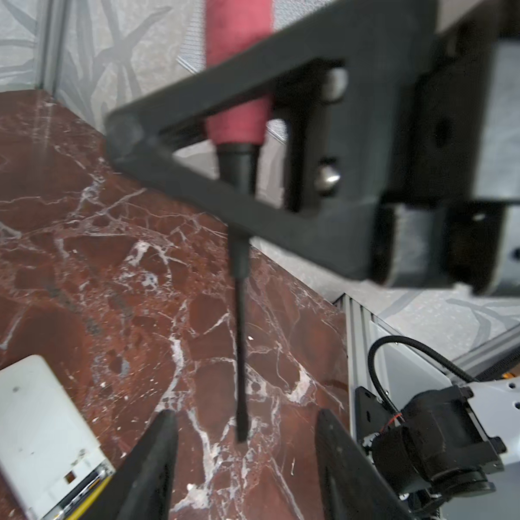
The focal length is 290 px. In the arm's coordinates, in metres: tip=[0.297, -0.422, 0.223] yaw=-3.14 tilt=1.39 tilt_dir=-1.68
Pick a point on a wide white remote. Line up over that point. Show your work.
Wide white remote: pixel (30, 432)
Spot straight below the gripper: below the image
Gap right in the image ≈ -0.073 m
Gap up in the image ≈ 0.054 m
Image right, in the arm's axes = (cos(yaw), sin(yaw)) = (cos(-3.14), sin(-3.14)) = (-1.000, -0.002)
Image up, in the arm's axes = (-sin(yaw), cos(yaw)) = (0.002, -1.000)
Move = gap right × image right + gap up × image up = -0.073 × (-1.000, -0.002) + 0.054 × (0.002, -1.000) = (0.073, -0.054) m
Target = tip + move = (0.297, -0.422) + (0.073, -0.054) = (0.370, -0.476) m
Length of the move = √(0.073² + (-0.054)²) = 0.091 m
Lined up to begin with (within 0.02 m)? 0.091 ≥ 0.02, so no
